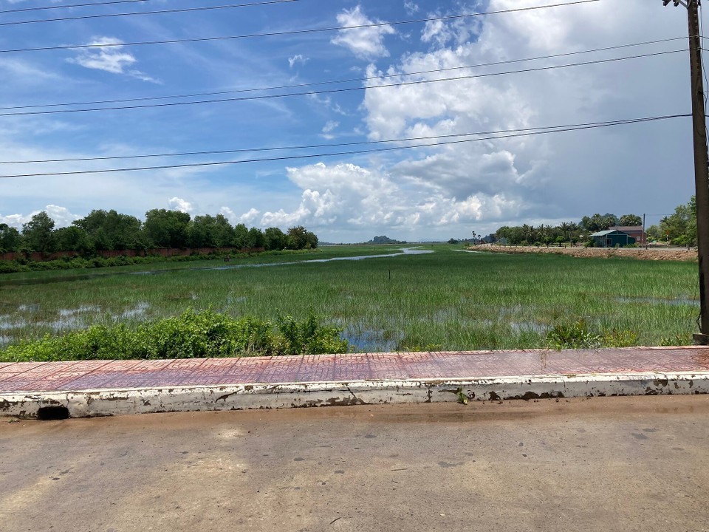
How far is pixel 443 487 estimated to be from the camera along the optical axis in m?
3.43

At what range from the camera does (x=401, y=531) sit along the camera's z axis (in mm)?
2885

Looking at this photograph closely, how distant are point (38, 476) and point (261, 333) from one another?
4883mm

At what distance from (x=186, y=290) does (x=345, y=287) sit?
8776 mm

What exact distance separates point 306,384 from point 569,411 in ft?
9.52

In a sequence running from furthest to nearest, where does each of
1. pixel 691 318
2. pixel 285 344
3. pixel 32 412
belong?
pixel 691 318
pixel 285 344
pixel 32 412

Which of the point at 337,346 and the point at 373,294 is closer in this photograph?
the point at 337,346

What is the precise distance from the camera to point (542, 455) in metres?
3.94

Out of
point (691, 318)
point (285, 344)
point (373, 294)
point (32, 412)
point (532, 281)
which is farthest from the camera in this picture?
point (532, 281)

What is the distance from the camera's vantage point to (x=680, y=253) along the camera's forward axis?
157 ft

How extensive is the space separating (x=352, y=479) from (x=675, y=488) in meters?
2.33

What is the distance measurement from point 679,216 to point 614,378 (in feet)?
289

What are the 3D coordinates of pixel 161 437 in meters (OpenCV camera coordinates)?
(-1.88, 1.66, 4.53)

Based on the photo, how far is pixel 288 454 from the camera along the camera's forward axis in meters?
4.07

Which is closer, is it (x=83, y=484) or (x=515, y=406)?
(x=83, y=484)

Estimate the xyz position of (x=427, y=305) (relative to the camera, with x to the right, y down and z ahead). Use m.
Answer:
(2.70, 1.45, 17.06)

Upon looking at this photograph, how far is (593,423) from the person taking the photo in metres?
4.66

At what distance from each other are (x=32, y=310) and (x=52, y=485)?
18.5 meters

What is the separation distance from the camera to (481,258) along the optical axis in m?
68.6

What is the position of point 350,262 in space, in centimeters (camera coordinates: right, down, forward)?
(-54, -44, 6162)

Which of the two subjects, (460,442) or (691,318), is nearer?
(460,442)

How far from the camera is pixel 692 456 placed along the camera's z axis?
12.7ft

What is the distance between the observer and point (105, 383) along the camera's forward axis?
5.68m
